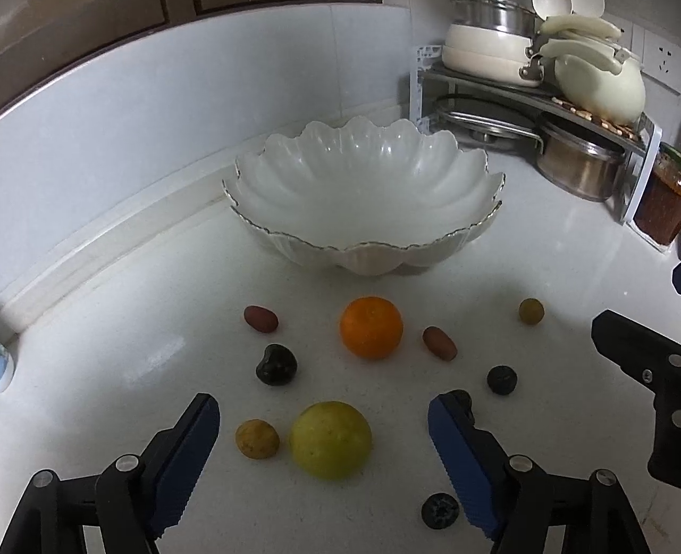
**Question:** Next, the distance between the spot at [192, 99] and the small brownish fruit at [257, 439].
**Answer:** 37.9 cm.

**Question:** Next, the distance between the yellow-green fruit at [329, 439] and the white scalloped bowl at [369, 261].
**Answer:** 12.8 cm.

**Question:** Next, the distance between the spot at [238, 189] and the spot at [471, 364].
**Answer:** 27.0 cm.

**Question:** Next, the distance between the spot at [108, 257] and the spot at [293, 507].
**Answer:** 36.3 cm.

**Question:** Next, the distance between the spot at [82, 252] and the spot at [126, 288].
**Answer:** 9.2 cm.

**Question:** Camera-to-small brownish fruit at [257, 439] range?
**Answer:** 17.3 cm.

